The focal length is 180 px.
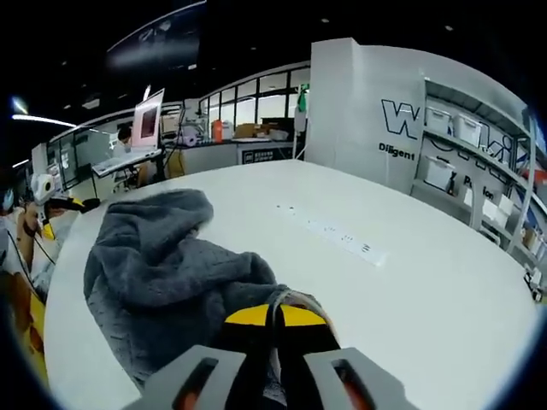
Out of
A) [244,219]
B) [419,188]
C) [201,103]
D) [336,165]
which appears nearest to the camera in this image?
[244,219]

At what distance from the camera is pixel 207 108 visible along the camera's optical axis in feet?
16.358

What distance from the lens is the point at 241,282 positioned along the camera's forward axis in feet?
0.643

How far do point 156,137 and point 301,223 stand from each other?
1.969 ft

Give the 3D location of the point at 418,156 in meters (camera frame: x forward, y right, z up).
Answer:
(1.389, 1.540, 0.664)

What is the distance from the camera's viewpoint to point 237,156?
83.22 inches

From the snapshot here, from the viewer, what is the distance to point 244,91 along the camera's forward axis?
4.008 m

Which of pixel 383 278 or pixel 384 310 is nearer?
pixel 384 310

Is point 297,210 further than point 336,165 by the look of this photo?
No

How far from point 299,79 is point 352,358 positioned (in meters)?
4.131

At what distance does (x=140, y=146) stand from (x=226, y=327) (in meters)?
0.846

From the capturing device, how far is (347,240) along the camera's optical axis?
33.7 centimetres

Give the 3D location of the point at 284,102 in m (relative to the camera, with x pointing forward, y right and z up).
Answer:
(3.378, 0.210, 2.553)

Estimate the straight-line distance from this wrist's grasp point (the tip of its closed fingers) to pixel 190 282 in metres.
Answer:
0.110

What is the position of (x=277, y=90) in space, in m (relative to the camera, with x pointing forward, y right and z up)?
(3.368, 0.061, 2.922)

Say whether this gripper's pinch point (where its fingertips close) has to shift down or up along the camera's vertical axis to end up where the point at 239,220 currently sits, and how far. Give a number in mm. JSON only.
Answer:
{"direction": "up", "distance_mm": 50}

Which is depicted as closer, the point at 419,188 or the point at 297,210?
the point at 297,210

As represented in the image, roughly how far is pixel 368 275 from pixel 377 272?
0.022 meters

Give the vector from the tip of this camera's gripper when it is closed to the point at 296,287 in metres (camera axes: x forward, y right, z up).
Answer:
(0.105, 0.018, -0.039)

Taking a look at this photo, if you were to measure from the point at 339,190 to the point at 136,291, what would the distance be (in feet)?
2.112

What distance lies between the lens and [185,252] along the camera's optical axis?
0.234 meters

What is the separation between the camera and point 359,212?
1.501ft

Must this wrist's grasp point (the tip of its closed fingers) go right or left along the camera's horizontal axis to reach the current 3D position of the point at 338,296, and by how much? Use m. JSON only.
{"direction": "right", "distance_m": 0.076}

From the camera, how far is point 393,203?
1.804 ft

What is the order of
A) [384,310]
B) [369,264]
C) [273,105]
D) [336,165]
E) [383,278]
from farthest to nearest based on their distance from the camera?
[273,105] > [336,165] > [369,264] > [383,278] > [384,310]

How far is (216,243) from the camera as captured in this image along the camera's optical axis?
30.7cm

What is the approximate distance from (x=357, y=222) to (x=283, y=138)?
251.6cm
